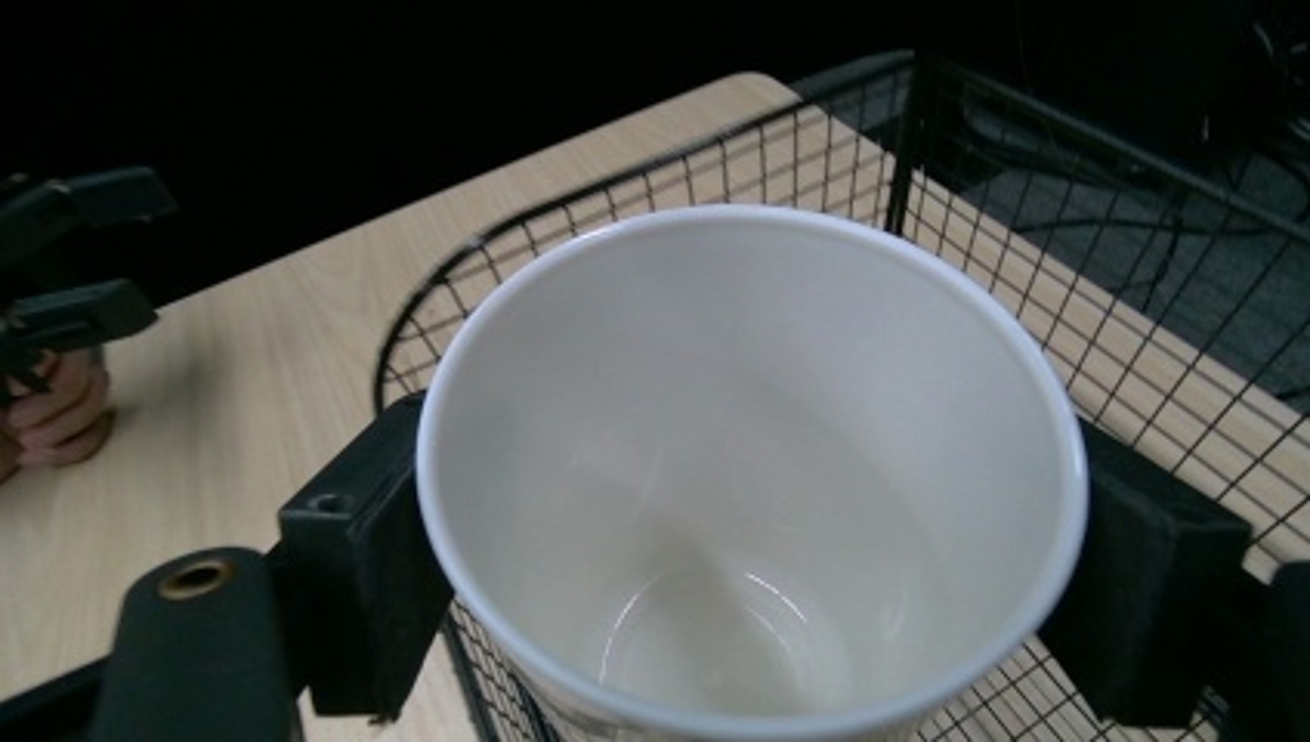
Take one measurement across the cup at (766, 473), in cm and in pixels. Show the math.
Physical size ≈ 6.2 cm
Edges: (418, 473), (1086, 473)
Size in the image = 1086 − 418 = 668 px
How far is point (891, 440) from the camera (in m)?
0.090
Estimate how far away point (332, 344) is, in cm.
39.9
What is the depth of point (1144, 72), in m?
1.188
